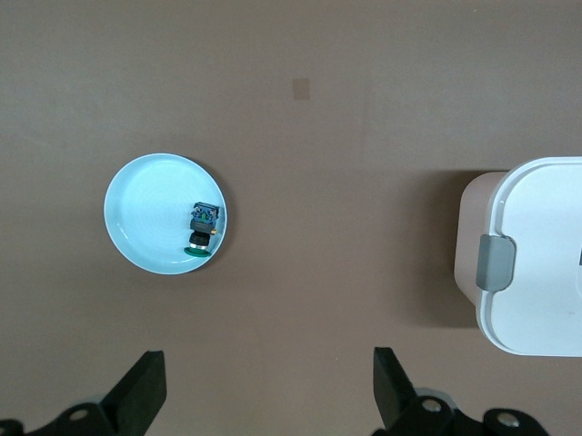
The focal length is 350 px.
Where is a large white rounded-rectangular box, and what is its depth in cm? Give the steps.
Position in the image: (518, 261)
Edge pixels: (518, 167), (518, 353)
Apparent size = 353 − 167 = 186 px
True size ≈ 21.7 cm
Distance from the camera = focal length × true size / apparent size = 350 × 21.7 / 186 = 40.8 cm
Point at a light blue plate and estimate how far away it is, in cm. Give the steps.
Position in the image: (152, 194)
Edge pixels: (104, 213), (226, 213)
Apparent size = 226 − 104 = 122 px
True size ≈ 18.6 cm
Distance from the camera = focal length × true size / apparent size = 350 × 18.6 / 122 = 53.4 cm
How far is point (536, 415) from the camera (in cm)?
59.7
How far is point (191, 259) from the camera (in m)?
0.552
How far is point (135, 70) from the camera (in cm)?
50.8
